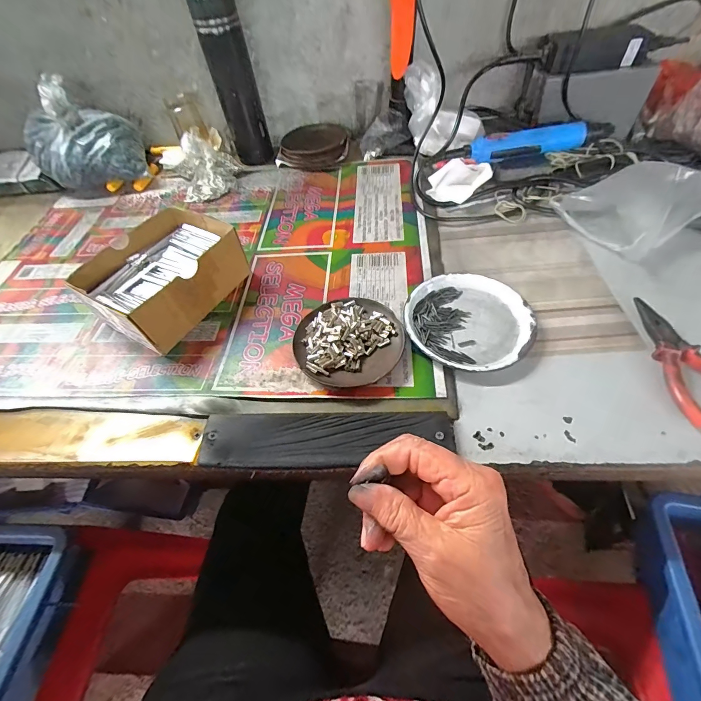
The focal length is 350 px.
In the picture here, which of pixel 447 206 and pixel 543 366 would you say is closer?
pixel 543 366

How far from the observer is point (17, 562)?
15.64 inches

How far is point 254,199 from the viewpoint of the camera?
1.893 ft

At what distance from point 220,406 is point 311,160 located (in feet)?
1.471

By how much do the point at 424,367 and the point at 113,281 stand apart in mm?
377

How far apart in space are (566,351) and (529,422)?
9.6cm

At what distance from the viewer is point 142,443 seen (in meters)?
0.334

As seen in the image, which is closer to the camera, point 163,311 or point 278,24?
point 163,311

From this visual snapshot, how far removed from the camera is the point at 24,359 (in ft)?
1.353

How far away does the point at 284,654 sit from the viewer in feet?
1.363

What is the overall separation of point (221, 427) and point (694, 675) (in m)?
0.454

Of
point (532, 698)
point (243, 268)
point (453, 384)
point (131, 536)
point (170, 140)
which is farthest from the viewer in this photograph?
point (170, 140)

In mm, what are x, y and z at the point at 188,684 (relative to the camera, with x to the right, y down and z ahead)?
(-164, 340, 357)

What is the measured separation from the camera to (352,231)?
1.662ft

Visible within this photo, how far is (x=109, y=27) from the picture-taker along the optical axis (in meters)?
0.534

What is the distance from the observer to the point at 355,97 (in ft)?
1.979

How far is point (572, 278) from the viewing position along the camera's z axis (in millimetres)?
423

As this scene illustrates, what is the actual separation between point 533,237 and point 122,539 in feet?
2.463

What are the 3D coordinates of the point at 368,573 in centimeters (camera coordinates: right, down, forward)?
(4.0, 51.4, 80.9)

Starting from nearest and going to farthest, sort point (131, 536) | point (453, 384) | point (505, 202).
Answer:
1. point (453, 384)
2. point (505, 202)
3. point (131, 536)

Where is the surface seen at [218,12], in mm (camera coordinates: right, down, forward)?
(-180, -463, 480)

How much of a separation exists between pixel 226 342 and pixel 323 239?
204 millimetres

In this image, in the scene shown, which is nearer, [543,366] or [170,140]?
[543,366]
